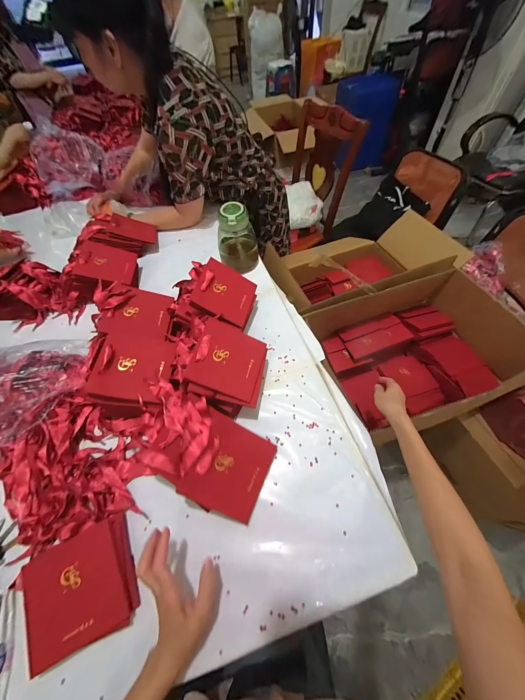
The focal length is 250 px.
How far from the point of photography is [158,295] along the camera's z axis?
0.635m

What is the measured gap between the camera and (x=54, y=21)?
0.585 m

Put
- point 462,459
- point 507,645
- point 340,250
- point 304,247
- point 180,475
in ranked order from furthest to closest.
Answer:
point 304,247
point 340,250
point 462,459
point 180,475
point 507,645

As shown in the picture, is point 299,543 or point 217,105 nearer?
point 299,543

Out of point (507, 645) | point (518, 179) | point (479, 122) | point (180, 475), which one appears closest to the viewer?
point (507, 645)

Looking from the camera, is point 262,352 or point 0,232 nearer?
point 262,352

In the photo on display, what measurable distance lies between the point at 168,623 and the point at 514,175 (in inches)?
96.60

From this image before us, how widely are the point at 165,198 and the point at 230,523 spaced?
3.567 ft

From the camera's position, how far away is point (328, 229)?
1427 millimetres

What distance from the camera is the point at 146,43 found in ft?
1.983

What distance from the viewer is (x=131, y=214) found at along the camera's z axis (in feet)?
2.950

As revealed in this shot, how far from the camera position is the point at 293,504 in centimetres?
46.0

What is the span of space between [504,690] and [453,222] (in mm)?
2731

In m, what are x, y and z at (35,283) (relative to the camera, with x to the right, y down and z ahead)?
(-0.620, -0.182, 0.687)

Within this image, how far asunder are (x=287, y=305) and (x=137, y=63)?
70.0cm

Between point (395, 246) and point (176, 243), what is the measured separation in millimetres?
876

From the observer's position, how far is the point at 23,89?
1.608m

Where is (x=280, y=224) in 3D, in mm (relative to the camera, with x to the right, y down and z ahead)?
(76, -535, 1074)

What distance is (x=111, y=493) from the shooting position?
0.479 metres

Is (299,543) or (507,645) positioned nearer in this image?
(507,645)

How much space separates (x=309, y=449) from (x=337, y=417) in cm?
9.1

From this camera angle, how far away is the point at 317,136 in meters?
1.299

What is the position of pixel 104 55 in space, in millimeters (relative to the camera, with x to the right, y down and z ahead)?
(-376, -699, 598)
